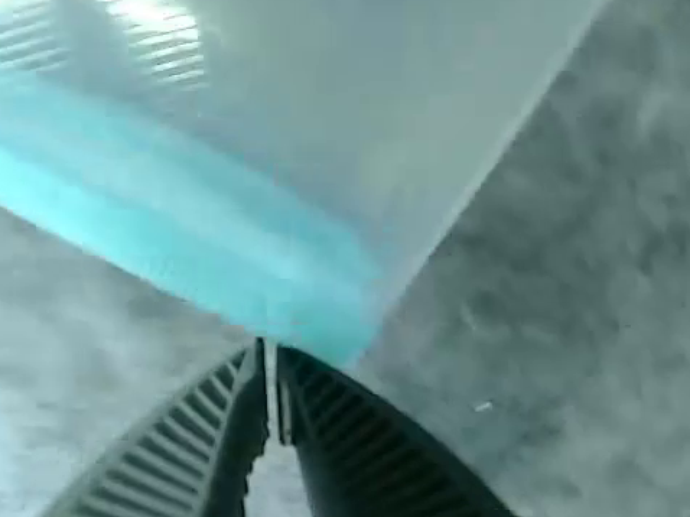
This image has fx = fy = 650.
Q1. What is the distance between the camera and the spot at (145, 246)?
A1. About 14.2 cm.

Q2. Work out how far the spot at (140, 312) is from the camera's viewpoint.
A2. About 15.9 cm.

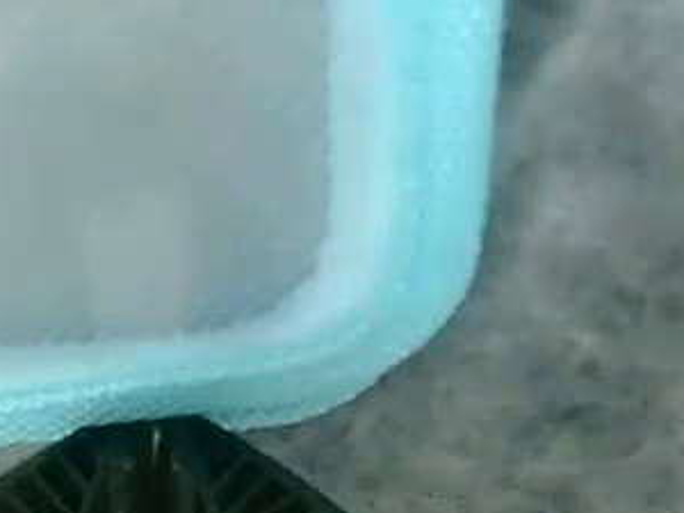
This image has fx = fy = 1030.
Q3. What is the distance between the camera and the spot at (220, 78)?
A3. About 10.2 cm.

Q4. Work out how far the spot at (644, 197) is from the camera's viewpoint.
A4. About 11.0 cm.

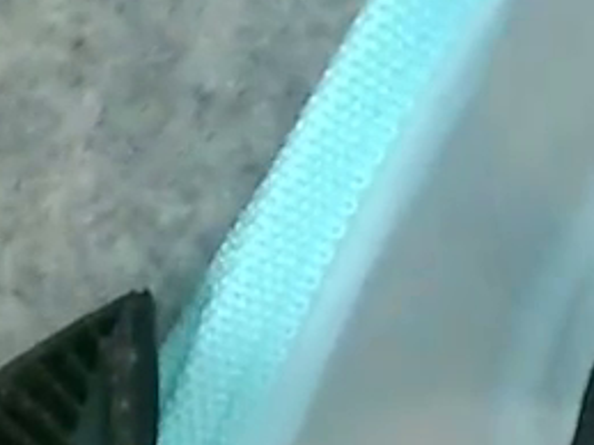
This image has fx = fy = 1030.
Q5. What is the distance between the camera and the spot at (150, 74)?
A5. About 11.8 cm.

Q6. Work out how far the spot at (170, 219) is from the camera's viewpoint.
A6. About 12.5 cm.

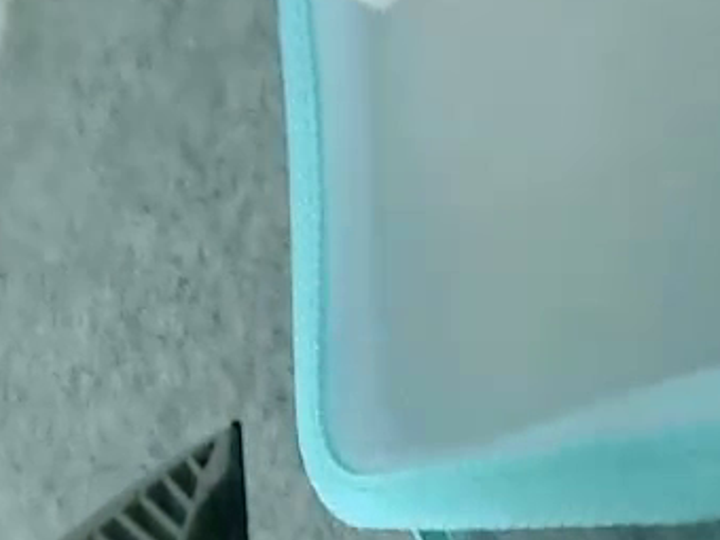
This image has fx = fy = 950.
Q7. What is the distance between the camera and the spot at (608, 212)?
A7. About 16.1 cm.

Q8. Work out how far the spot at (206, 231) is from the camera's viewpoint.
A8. About 25.2 cm.

